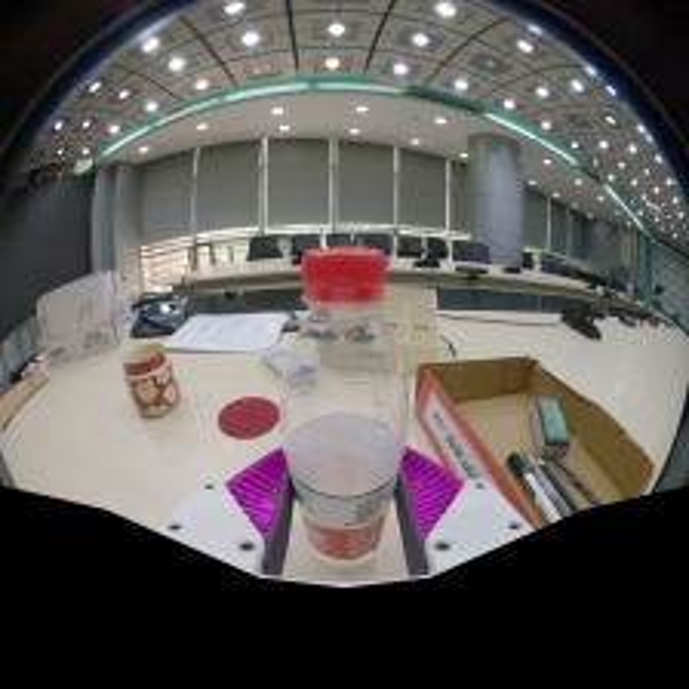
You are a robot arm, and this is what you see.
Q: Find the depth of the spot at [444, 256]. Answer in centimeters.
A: About 518 centimeters
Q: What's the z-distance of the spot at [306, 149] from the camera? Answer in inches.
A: About 162 inches
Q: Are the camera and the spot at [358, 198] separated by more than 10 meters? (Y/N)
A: N
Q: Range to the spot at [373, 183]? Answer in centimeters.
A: About 467 centimeters
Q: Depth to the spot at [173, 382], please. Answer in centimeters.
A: About 35 centimeters
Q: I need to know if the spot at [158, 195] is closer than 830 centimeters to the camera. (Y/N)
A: Y
